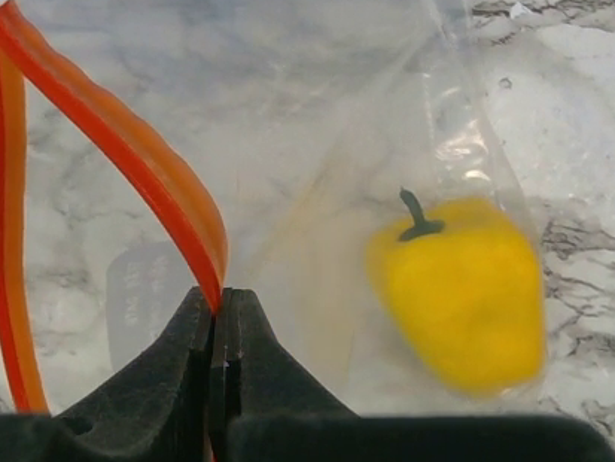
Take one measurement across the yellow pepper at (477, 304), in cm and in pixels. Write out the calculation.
Physical size ~ 10.9 cm
Edges: (402, 191), (528, 380)
Size in the image = sqrt((528 - 402)**2 + (380 - 191)**2) = 227 px
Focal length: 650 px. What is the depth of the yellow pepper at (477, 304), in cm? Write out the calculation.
Depth = focal length * physical size / size in the image = 650 * 10.9 / 227 = 31.2 cm
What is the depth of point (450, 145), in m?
0.333
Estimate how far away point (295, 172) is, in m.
0.349
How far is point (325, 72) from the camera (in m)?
0.345
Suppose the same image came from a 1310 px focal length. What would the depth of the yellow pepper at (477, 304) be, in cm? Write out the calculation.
Depth = focal length * physical size / size in the image = 1310 * 10.9 / 227 = 62.9 cm
